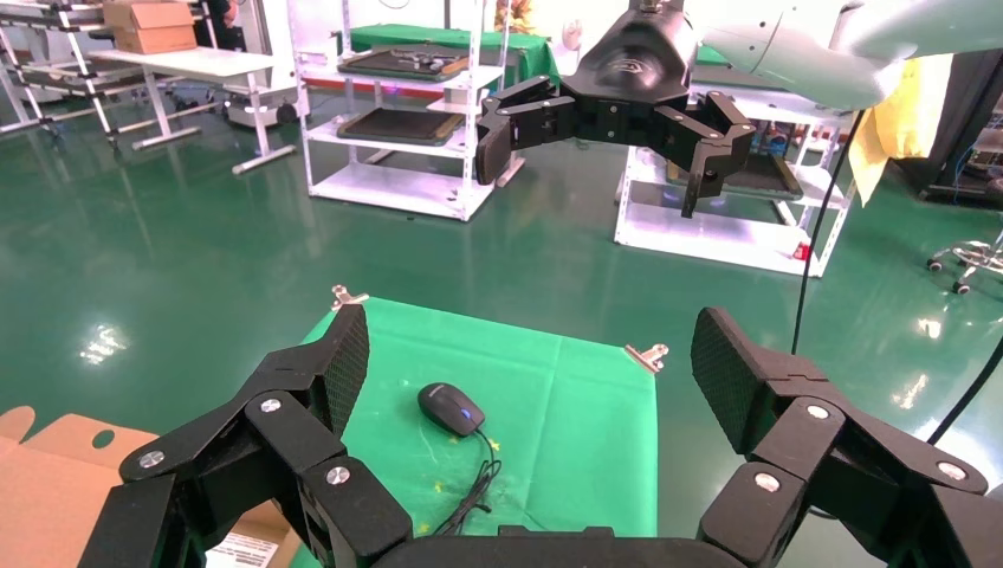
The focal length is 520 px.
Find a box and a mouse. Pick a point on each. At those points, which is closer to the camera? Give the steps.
Box: at (57, 470), depth ≈ 61.4 cm
Mouse: at (447, 405), depth ≈ 73.1 cm
Comparison: 61.4 < 73.1
Answer: box
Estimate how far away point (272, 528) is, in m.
0.584
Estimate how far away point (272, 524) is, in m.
0.588
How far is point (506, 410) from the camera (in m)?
0.760
